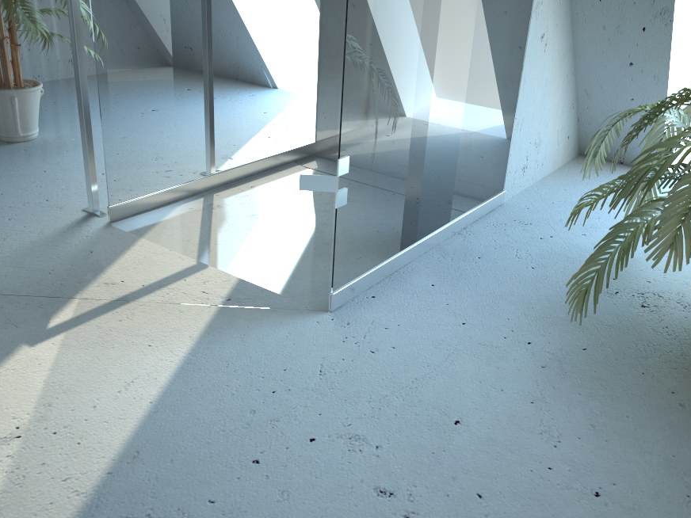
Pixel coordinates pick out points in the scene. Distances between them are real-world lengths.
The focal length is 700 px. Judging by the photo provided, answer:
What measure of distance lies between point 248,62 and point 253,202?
0.37 meters

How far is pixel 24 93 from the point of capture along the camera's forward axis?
1.80 m

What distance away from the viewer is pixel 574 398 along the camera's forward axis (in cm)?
174

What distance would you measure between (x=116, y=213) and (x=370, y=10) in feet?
2.87

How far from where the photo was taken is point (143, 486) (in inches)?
55.1

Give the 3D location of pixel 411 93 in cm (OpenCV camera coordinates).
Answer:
(20, -49, 209)

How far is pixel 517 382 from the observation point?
179 centimetres

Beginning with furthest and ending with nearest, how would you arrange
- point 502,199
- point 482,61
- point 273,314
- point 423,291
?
point 502,199 → point 482,61 → point 423,291 → point 273,314

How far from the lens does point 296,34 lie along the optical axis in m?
1.73

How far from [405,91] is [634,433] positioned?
1108mm

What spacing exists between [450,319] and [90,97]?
1.16m

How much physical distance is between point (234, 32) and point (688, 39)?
233 cm

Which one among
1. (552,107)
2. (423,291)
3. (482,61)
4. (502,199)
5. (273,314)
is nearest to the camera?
(273,314)

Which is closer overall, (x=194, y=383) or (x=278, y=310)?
(x=194, y=383)

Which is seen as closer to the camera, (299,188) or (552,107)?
(299,188)

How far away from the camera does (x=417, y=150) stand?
222 cm

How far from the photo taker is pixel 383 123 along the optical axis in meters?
2.01

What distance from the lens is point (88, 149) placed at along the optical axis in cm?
186

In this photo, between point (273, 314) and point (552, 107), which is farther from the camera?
point (552, 107)

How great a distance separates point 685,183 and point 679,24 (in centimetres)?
153

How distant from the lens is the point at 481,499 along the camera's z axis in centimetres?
142

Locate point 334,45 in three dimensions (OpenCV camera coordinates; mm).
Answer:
(-29, -531, 1744)

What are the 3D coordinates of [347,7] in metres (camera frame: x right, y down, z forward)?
(0.00, -0.61, 1.71)
